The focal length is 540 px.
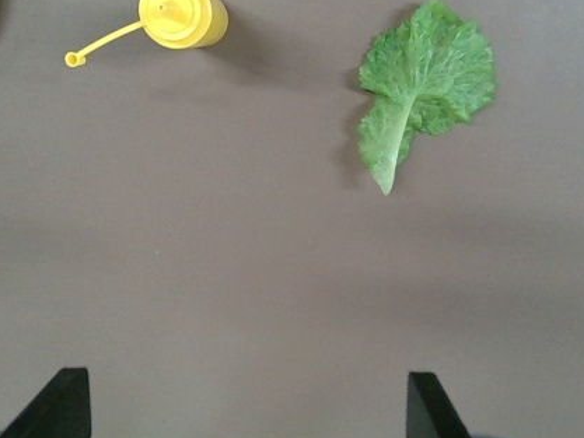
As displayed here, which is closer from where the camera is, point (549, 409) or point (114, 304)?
point (114, 304)

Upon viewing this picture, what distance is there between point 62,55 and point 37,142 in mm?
87

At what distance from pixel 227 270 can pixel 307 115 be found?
0.582 feet

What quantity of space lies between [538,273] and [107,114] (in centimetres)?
46.0

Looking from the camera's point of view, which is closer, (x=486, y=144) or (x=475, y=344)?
(x=486, y=144)

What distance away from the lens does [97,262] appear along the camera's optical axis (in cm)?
55.2

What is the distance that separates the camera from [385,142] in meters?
0.489

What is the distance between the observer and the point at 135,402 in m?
0.604

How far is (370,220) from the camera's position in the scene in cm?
54.3

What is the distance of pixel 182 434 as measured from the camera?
61.8 cm

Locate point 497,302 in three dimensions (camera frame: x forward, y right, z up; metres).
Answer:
(0.572, 0.216, -0.087)

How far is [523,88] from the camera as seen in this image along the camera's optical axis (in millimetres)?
504

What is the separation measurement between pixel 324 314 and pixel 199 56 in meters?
0.288

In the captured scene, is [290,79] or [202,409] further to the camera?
[202,409]

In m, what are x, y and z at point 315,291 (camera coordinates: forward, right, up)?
(0.566, 0.025, -0.074)

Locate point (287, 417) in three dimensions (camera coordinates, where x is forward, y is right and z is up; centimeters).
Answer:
(61.3, -0.5, -22.0)

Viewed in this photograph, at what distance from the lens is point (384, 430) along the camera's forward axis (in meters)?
0.620

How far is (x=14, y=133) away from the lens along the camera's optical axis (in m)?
0.509

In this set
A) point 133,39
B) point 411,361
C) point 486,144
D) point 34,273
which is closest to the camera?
point 133,39

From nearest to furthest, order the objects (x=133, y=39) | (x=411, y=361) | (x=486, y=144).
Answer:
(x=133, y=39) < (x=486, y=144) < (x=411, y=361)

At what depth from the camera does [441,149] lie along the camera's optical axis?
522mm

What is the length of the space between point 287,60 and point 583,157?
0.303 metres

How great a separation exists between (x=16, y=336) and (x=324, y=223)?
347mm
